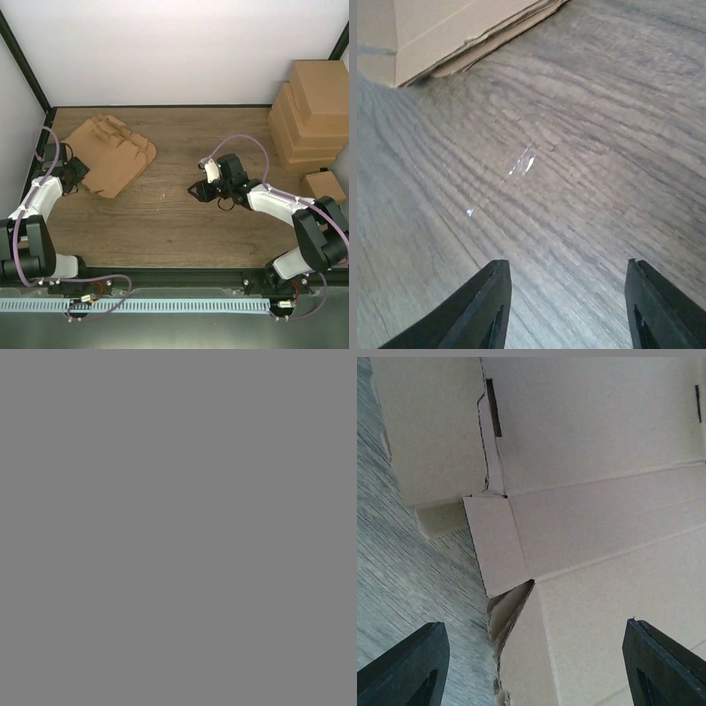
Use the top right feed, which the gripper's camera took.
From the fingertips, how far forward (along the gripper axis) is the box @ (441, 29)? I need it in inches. 9.7in.
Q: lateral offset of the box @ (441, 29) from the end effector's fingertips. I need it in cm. 12.8cm left.
